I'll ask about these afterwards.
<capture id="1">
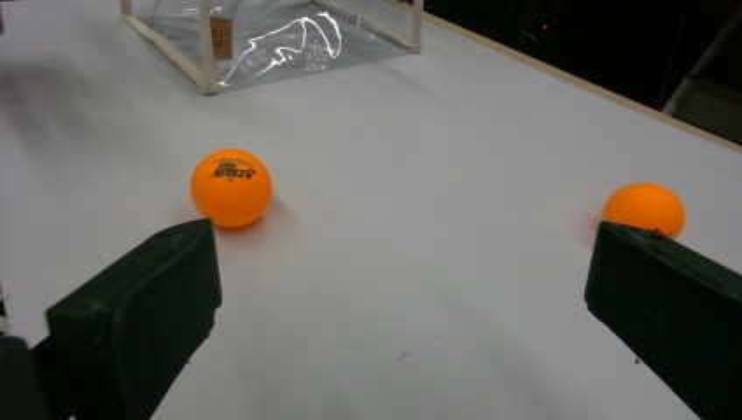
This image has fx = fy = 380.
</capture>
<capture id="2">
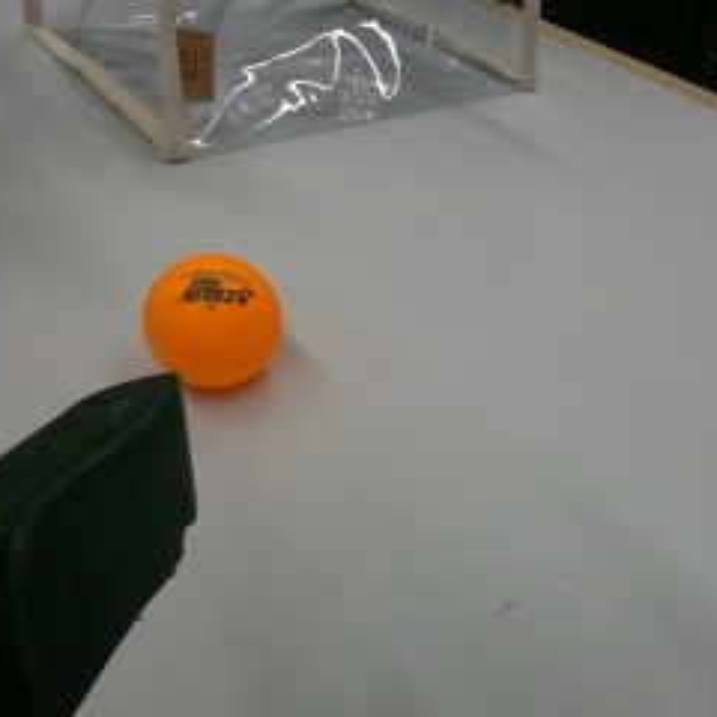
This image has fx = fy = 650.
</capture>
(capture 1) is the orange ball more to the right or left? left
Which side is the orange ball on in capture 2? left
